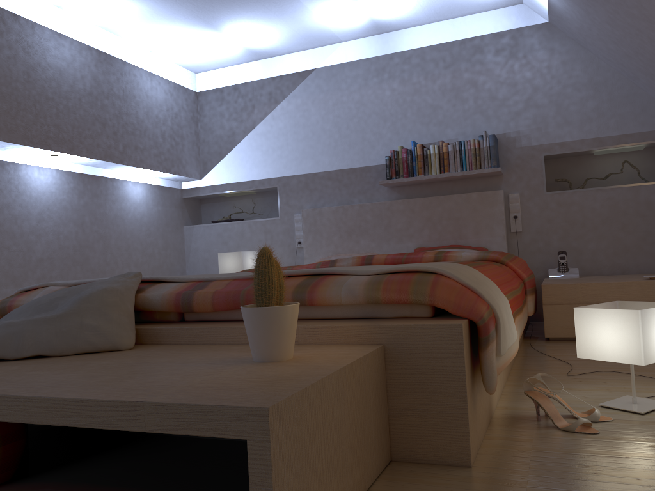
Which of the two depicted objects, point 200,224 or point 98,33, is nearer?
point 98,33

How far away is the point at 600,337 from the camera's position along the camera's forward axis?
183cm

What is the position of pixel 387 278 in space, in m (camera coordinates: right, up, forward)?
(0.17, -0.10, 1.65)

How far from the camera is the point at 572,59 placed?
162 inches

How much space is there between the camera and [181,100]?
5115 millimetres

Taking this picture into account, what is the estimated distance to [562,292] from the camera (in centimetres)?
327

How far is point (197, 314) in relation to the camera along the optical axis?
1.88m

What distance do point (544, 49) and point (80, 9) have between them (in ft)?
10.9

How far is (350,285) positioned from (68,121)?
3074mm

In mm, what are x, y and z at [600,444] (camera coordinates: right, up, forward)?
(734, -535, 1523)

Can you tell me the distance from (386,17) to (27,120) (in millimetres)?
2656

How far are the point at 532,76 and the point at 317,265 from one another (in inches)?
85.9

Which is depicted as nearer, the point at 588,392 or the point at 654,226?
the point at 588,392

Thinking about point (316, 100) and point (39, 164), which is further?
point (316, 100)

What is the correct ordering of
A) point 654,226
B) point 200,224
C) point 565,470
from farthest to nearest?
1. point 200,224
2. point 654,226
3. point 565,470

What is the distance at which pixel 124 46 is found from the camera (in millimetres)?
4467

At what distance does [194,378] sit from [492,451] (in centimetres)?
84

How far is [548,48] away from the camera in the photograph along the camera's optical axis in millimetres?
4181

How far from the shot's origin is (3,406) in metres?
1.13

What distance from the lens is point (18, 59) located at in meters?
3.56

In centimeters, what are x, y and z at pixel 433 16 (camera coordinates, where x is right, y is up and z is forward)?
(82, 177, 438)

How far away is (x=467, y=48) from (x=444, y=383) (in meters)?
3.60

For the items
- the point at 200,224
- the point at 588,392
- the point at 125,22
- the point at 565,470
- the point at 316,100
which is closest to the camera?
the point at 565,470
